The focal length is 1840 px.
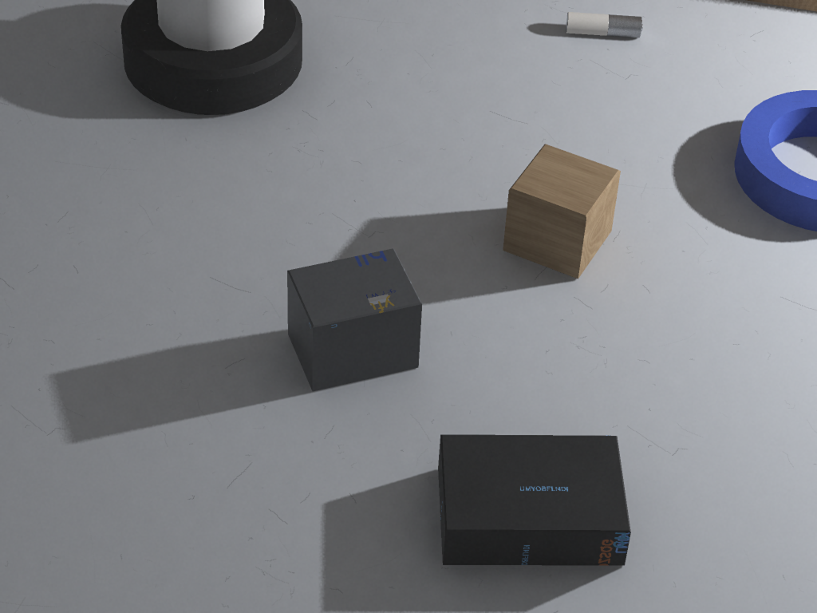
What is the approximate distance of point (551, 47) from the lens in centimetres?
123.5

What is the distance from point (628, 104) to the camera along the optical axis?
119.3 cm

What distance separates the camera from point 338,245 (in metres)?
1.084

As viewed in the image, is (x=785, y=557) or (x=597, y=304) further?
(x=597, y=304)

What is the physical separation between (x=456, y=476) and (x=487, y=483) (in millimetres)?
16

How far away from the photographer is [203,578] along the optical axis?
0.905 m

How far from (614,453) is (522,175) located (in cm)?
19.9

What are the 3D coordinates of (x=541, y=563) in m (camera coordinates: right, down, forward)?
(0.066, 0.128, 0.916)

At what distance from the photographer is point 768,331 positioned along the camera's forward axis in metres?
1.045

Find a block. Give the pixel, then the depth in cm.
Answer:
(561,211), 104.3 cm

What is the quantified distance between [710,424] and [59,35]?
0.518 metres

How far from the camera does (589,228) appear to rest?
3.447 ft

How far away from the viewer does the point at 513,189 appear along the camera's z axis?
1052 millimetres

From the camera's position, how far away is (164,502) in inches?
36.95

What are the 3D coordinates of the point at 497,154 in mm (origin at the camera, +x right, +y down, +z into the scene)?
(56, -95, 1151)

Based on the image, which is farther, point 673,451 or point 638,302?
point 638,302

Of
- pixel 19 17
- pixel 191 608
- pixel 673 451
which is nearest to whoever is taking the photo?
pixel 191 608

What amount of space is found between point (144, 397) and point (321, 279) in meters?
0.114

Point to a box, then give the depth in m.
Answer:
(532, 500), 0.913 m
